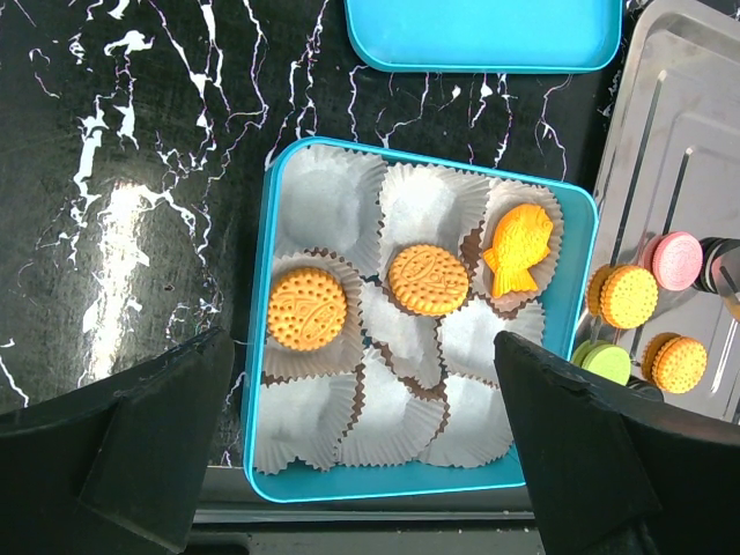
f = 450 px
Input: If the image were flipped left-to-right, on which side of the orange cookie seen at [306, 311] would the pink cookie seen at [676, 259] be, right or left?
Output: left
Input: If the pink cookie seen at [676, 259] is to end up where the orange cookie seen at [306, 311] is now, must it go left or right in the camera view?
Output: left
